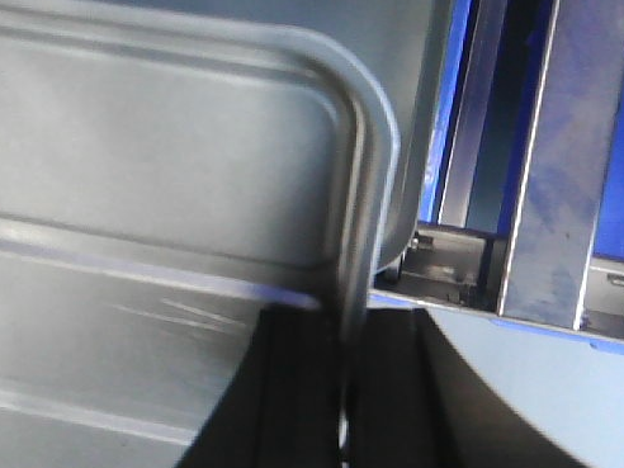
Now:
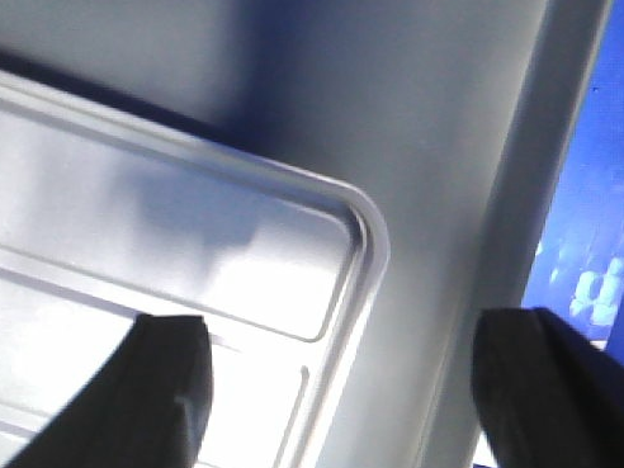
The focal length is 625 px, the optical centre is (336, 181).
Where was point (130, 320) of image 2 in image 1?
[255, 64]
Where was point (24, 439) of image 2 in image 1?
[205, 132]
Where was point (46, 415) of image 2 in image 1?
[215, 117]
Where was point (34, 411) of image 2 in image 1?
[210, 115]
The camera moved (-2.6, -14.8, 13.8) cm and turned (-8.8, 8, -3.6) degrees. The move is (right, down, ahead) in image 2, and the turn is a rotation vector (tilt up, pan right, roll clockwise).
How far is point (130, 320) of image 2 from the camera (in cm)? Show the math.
Same point in image 1: (255, 64)
Lens distortion: small
With the camera's turn undone = (255, 64) rotated by (8.8, -8, 3.6) degrees = (170, -52)
Shift in y = -52 - 320 = -372 px
Pixels from centre = -52 - 181 = -233 px
Depth = (focal length × move down - pixels from centre × move ahead) / shift = (625 × (-14.8) - (-233) × 13.8) / (-372) = (-9250 - (-3215.4)) / (-372) = -6034.6 / (-372) = 16.2 cm
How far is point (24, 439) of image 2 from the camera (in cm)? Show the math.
Same point in image 1: (205, 132)
Lens distortion: small
With the camera's turn undone = (205, 132) rotated by (8.8, -8, 3.6) degrees = (112, 18)
Shift in y = 18 - 439 = -421 px
Pixels from centre = 18 - 181 = -163 px
Depth = (focal length × move down - pixels from centre × move ahead) / shift = (625 × (-14.8) - (-163) × 13.8) / (-421) = (-9250 - (-2249.4)) / (-421) = -7000.6 / (-421) = 16.6 cm
